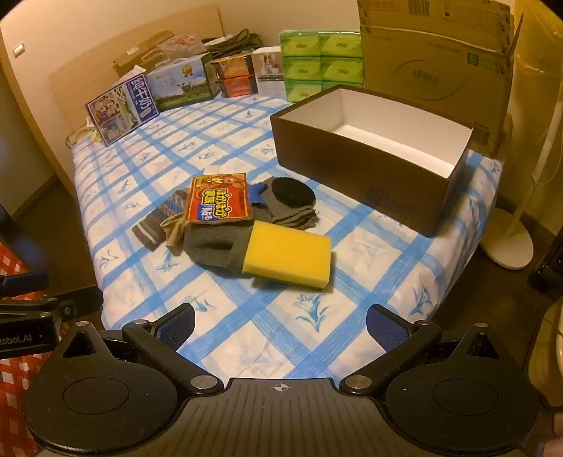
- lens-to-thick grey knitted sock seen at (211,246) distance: 40 cm
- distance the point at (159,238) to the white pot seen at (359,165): not visible
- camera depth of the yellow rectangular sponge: 34 cm
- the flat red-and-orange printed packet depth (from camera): 43 cm
